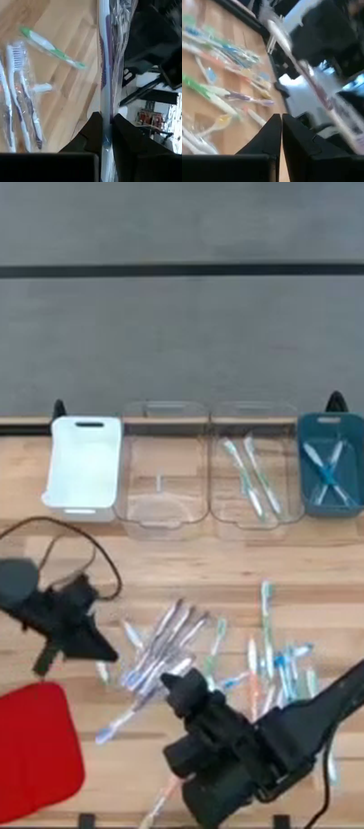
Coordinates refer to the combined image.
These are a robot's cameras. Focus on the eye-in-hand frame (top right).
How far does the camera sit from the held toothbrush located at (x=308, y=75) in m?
0.180 m.

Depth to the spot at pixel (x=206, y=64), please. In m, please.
Depth: 0.318 m.

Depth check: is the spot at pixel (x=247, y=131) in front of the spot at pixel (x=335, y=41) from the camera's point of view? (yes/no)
No

